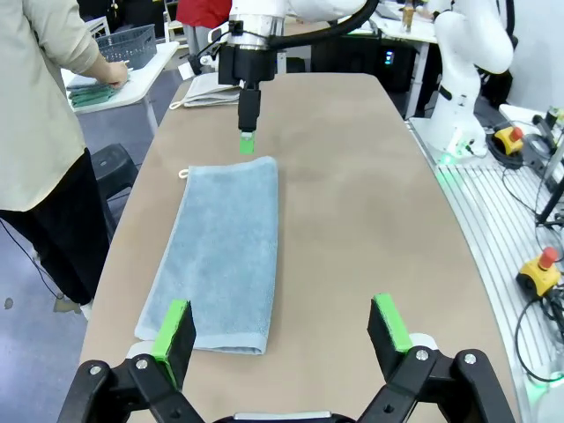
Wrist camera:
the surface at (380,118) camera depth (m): 0.726
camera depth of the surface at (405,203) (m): 0.539
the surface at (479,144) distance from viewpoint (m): 0.813
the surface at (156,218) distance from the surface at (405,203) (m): 0.438
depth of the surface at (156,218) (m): 0.529
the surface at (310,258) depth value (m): 0.469
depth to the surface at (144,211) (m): 0.545
